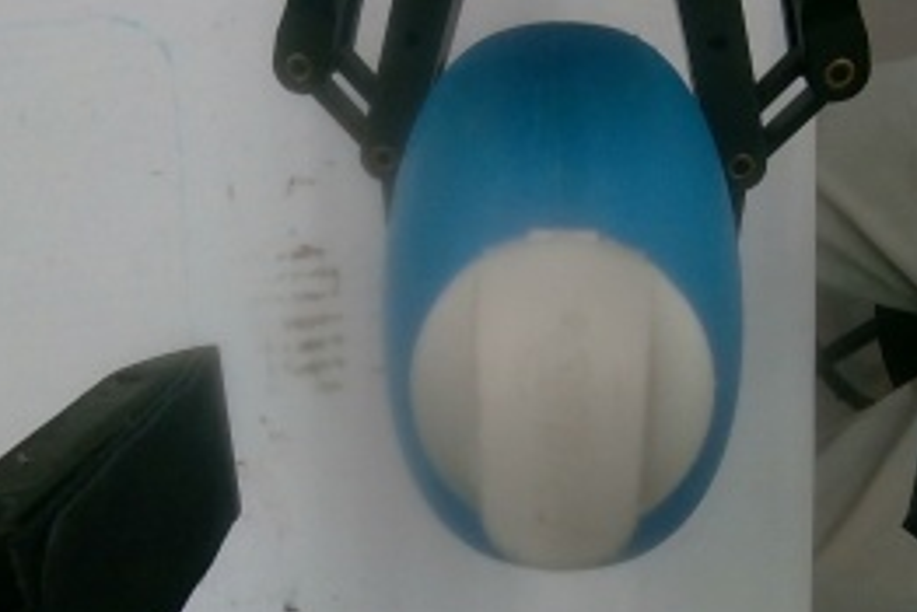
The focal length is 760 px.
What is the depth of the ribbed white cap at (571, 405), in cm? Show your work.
Actual size ≈ 3.2 cm
Edge pixels: (450, 284), (660, 494)
Size in pixels = √((660 - 450)² + (494 - 284)²) = 297 px
Distance from the camera = focal length × actual size / size in pixels = 760 × 3.2 / 297 = 8.2 cm
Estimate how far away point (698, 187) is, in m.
0.099
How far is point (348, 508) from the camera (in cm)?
37.8
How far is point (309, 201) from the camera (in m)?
0.365
